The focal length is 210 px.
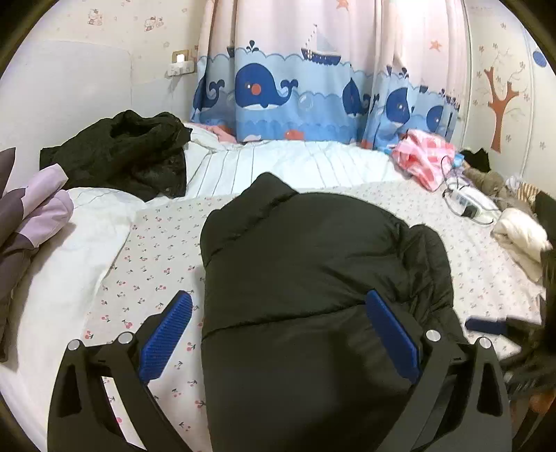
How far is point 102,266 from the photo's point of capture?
0.272 meters

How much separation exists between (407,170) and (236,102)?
0.781 metres

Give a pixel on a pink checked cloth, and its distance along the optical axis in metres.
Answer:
(423,160), 0.699 metres

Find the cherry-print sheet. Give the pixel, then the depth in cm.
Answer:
(156, 250), 37.4 cm

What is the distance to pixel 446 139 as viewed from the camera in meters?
1.042

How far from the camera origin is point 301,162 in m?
0.754

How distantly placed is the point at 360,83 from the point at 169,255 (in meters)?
1.210

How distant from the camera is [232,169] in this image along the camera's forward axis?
0.695 meters

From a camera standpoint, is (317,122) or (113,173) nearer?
(113,173)

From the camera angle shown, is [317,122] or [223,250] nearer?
[223,250]

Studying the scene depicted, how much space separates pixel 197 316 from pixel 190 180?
0.500 m

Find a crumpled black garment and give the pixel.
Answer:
(121,156)

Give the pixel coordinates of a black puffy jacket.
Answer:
[312,278]

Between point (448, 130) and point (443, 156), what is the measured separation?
1.899ft

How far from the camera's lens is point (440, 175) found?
70.6cm

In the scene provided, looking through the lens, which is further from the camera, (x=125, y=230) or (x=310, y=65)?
(x=310, y=65)

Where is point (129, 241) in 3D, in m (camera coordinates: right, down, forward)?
(-0.317, 0.018, 0.375)

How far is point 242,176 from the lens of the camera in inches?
26.23

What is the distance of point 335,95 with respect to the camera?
0.865 metres

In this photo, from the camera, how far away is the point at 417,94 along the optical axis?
0.804 meters

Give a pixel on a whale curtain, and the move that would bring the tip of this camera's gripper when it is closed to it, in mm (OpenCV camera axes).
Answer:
(278, 87), offset (-1, -701, 685)

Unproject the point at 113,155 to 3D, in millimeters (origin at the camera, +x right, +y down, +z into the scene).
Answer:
(-427, -199, 405)
